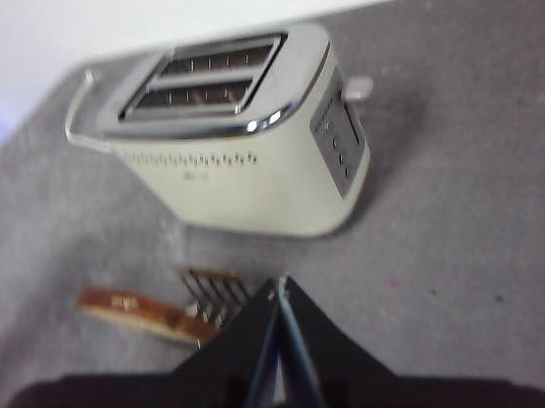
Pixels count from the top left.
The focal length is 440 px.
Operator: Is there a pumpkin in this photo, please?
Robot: No, there isn't.
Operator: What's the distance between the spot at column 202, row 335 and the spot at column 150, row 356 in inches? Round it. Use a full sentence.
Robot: A straight line from the spot at column 202, row 335 to the spot at column 150, row 356 would be 6 inches long.
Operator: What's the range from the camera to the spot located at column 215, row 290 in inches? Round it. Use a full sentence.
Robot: The distance from the camera to the spot located at column 215, row 290 is 19 inches.
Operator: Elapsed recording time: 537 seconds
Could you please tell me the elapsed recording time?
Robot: The elapsed recording time is 537 seconds.
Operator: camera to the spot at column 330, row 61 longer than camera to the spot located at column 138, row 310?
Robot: Yes.
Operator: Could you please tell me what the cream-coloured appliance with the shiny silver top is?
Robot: A toaster
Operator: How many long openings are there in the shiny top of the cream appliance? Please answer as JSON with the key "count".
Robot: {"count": 2}
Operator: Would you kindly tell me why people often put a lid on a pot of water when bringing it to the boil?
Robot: A lid keeps the heat in, so the water boils sooner.
